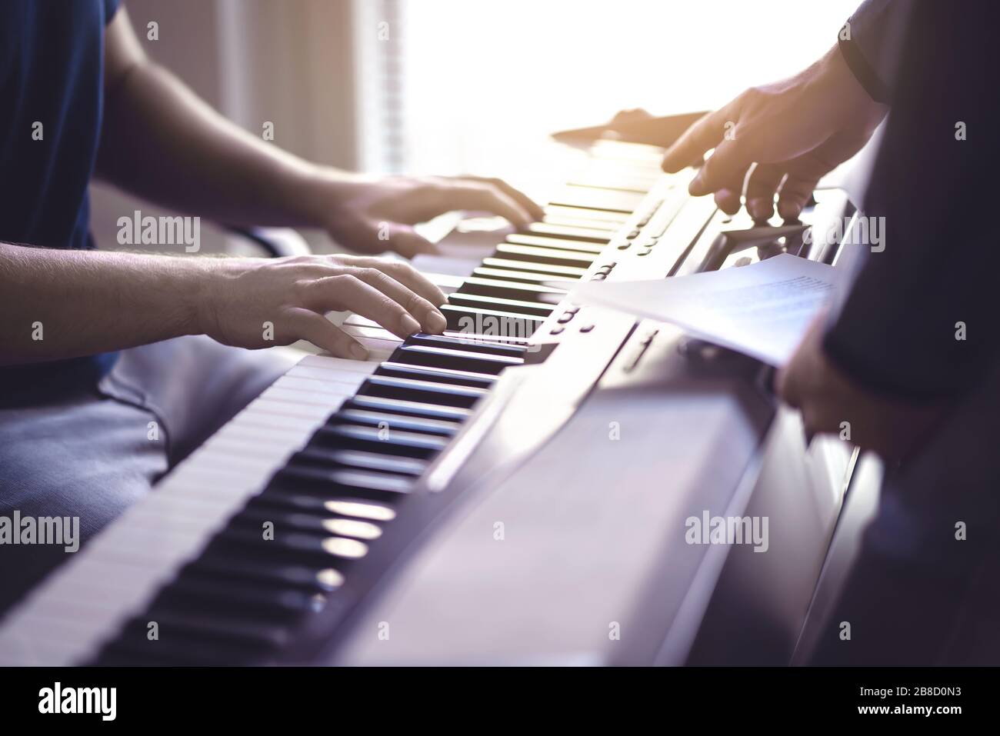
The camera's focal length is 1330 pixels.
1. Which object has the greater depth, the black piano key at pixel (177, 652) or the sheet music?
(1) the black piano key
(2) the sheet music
2
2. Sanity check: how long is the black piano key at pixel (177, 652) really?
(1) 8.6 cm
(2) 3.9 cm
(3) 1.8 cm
1
